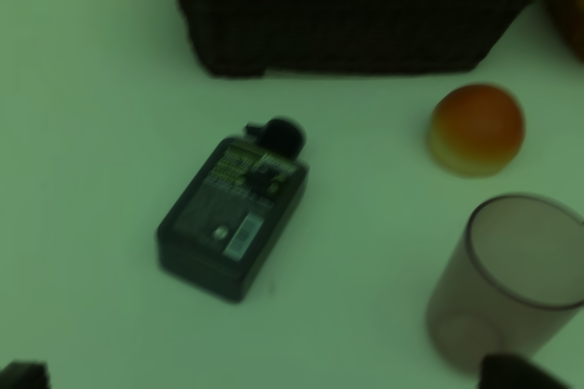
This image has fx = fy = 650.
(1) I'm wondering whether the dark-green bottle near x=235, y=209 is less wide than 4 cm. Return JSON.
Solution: {"answer": false}
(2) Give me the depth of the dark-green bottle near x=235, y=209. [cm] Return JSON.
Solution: {"answer_cm": 40.9}
